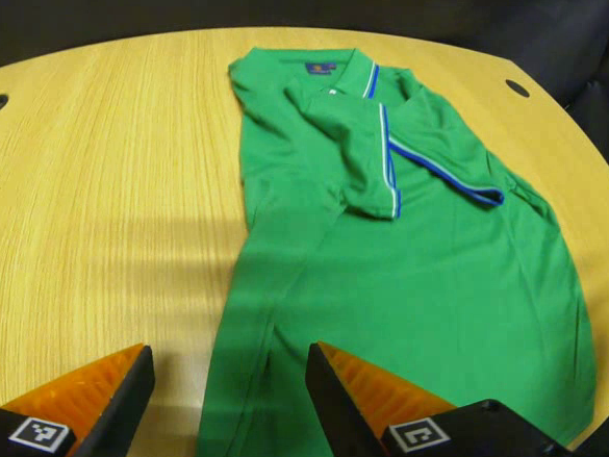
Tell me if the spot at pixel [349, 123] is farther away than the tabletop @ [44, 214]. Yes.
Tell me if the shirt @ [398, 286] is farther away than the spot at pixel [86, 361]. Yes.
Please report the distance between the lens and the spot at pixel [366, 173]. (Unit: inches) 9.8 inches.
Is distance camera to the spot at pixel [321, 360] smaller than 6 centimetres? No.
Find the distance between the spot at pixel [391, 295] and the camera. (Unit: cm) 21.5 centimetres.
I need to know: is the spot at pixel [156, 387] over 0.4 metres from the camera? No.
